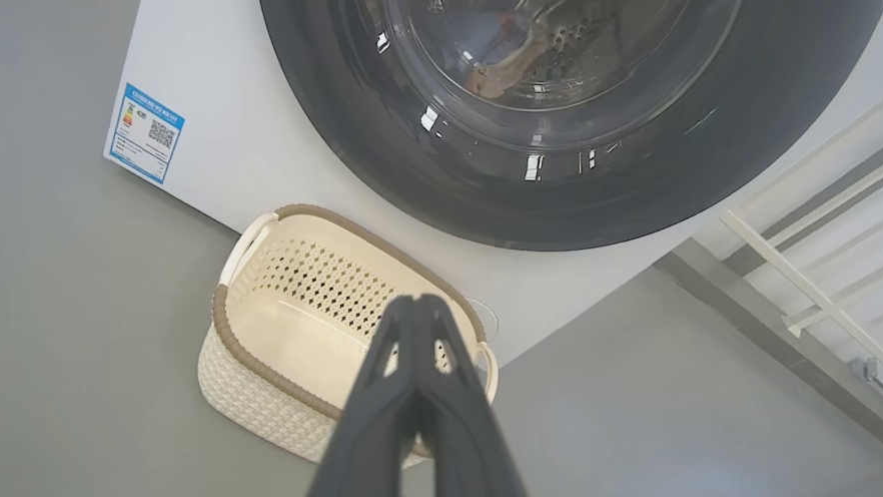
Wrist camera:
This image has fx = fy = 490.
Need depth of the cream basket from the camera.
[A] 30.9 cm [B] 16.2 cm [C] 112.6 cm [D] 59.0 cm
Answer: [D]
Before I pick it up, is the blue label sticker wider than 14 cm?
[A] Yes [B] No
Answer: [B]
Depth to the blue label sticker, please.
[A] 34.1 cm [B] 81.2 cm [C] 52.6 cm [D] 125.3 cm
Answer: [C]
